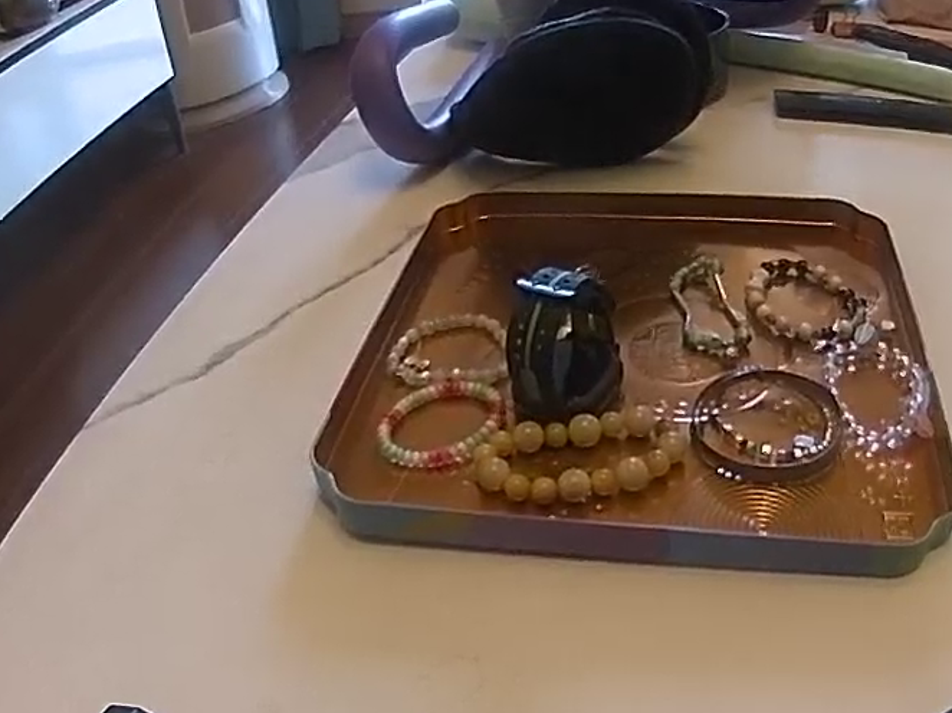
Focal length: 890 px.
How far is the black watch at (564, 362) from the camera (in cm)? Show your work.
Physical size ≈ 6.3 cm
Edge pixels: (549, 264), (573, 418)
Apparent size = √((573 − 549)² + (418 − 264)²) = 156 px
Distance from the camera = focal length × physical size / apparent size = 890 × 6.3 / 156 = 35.9 cm
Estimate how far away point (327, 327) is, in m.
0.442
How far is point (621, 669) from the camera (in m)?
0.286
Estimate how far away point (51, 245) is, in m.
1.452
